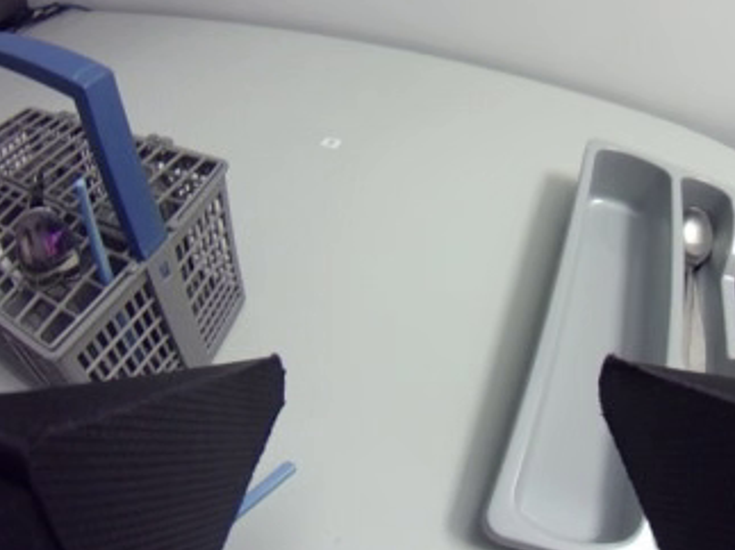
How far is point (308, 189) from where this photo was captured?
45.7cm

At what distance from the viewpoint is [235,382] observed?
88 millimetres

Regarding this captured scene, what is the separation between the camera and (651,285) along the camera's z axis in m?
0.362

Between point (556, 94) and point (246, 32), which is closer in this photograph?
point (556, 94)

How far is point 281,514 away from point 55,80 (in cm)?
24.1

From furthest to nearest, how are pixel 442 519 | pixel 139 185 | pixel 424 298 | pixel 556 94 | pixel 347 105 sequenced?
pixel 556 94
pixel 347 105
pixel 424 298
pixel 442 519
pixel 139 185

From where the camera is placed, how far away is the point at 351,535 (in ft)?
0.847

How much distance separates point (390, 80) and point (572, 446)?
48.2 centimetres

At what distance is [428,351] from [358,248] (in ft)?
0.352

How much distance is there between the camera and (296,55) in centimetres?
65.9

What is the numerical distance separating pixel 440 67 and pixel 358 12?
156mm

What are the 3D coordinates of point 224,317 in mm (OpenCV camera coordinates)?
(-95, 28, 335)

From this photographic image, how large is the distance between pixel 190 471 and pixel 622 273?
0.399 meters

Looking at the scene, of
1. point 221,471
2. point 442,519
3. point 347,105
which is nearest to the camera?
point 221,471

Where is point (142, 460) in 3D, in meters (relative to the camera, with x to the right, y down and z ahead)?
(-0.031, 0.025, 0.062)

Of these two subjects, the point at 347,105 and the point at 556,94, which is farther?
the point at 556,94

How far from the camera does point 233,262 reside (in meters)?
0.329

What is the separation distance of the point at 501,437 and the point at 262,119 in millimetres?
410

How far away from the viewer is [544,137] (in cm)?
53.5

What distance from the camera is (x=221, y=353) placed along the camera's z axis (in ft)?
1.106

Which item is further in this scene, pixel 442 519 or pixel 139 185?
pixel 442 519

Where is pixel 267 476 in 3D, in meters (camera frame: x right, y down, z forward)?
(-0.060, 0.116, 0.280)

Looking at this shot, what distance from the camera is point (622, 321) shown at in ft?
1.173
